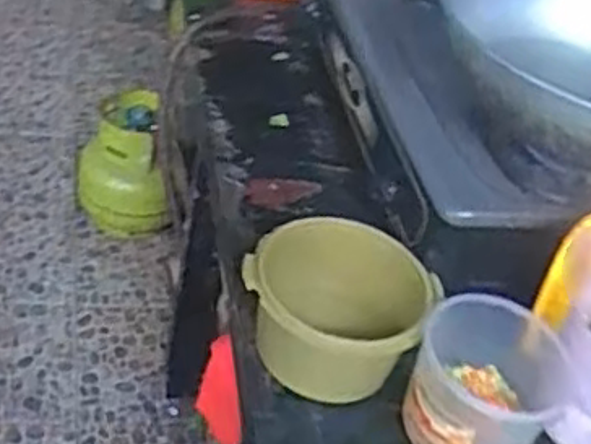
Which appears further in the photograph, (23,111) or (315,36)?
(23,111)

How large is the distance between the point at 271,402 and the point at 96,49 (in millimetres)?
1875

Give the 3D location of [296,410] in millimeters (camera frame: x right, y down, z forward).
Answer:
(-2, 203, 1044)

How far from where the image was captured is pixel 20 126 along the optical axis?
2346 millimetres

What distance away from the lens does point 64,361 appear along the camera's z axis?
182.5cm

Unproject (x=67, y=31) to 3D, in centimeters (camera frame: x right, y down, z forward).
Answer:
(-69.6, -57.9, 274.7)

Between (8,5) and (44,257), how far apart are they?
1065mm

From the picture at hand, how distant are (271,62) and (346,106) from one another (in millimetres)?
265

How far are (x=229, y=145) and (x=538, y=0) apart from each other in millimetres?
467

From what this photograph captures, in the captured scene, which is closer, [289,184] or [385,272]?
[385,272]

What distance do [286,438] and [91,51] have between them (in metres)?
1.913

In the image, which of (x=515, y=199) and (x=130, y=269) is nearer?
(x=515, y=199)

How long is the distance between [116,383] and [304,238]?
886 millimetres

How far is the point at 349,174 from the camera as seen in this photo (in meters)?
1.356

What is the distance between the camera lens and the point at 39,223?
210.0 cm

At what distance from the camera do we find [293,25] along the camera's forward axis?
161.1 centimetres

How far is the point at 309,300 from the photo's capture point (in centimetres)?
110.0

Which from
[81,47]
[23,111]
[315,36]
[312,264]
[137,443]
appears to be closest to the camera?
[312,264]

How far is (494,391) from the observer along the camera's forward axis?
1070 millimetres

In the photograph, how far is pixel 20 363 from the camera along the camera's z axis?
1.803 metres

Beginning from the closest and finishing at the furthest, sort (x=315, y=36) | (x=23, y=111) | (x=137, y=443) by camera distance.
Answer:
(x=315, y=36) < (x=137, y=443) < (x=23, y=111)

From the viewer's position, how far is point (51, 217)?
2116 millimetres

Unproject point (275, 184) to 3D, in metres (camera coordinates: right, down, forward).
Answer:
(-0.029, -0.053, 1.314)
